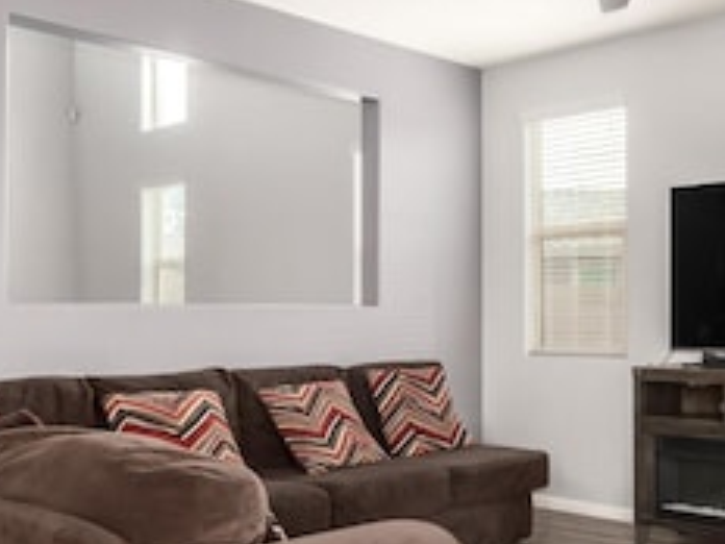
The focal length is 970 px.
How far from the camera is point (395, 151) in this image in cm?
575

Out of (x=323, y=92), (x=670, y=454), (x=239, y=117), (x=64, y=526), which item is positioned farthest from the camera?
(x=239, y=117)

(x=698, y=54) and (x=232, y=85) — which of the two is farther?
(x=232, y=85)

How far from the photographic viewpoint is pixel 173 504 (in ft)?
5.68

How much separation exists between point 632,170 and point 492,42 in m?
1.10

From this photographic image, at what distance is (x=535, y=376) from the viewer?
5.77 meters

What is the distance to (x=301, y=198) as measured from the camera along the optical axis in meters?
6.65

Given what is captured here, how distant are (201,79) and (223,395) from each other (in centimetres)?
381

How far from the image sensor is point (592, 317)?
5.54m

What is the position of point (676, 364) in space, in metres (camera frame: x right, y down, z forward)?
(1.64, 0.48, 4.85)

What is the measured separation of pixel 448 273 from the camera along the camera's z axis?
597 centimetres

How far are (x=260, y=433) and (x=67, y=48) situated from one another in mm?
5978

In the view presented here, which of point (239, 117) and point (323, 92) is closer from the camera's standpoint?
point (323, 92)

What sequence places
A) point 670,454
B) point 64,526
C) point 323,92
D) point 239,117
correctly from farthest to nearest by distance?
1. point 239,117
2. point 323,92
3. point 670,454
4. point 64,526

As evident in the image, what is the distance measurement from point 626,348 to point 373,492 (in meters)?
1.97

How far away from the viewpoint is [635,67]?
535cm

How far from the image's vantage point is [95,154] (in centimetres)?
903

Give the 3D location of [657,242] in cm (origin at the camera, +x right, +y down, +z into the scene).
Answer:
(163, -16, 518)

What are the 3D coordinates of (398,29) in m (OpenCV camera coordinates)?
(0.23, -1.31, 5.46)

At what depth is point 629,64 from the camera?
5.38 meters

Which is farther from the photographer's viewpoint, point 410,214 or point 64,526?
point 410,214

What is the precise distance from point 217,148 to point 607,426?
372 centimetres

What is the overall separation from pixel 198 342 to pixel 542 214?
2231mm
